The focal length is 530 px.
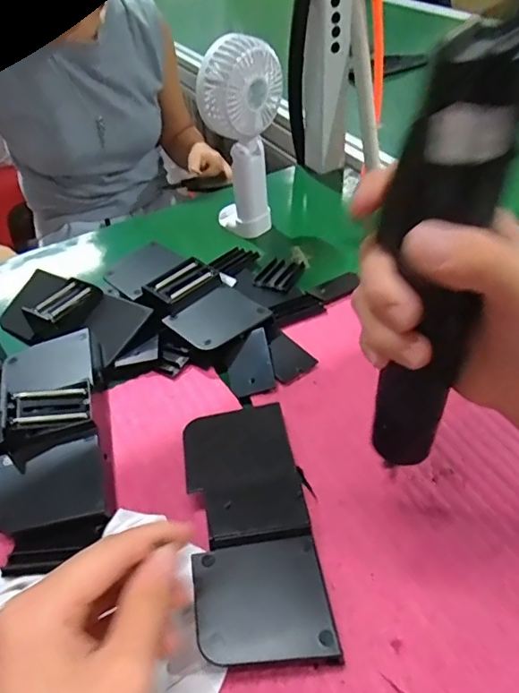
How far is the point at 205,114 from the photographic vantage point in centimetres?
50.0

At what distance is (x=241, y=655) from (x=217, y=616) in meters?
0.023

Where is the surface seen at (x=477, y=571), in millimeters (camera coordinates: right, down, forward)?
(127, 131, 307)

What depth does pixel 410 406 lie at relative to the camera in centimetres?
27.0

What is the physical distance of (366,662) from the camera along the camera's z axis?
0.276 metres

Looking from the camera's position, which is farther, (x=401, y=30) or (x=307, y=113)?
(x=401, y=30)

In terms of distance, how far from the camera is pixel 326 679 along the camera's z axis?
10.69 inches

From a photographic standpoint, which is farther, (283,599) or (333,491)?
(333,491)

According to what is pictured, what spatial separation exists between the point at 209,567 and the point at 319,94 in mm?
565

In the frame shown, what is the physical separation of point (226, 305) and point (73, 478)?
19.0cm

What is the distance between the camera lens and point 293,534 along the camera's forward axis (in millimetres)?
304

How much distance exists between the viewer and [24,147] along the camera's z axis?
2.806ft

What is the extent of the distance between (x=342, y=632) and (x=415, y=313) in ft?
0.604

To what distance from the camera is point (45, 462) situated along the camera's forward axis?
35.7 centimetres

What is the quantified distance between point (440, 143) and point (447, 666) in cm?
25.4

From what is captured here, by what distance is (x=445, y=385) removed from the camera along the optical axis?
0.259 meters

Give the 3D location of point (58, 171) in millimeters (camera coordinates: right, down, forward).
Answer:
(-344, -299, 904)

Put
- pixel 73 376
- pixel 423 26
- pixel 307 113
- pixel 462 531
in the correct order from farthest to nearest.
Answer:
pixel 423 26
pixel 307 113
pixel 73 376
pixel 462 531

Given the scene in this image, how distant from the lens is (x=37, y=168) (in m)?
0.898

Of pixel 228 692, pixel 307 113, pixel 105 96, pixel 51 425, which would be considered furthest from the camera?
pixel 105 96

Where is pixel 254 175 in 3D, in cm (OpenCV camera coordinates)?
(-0.5, -18.1, 55.7)

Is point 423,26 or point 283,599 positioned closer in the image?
point 283,599

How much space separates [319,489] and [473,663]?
0.415ft
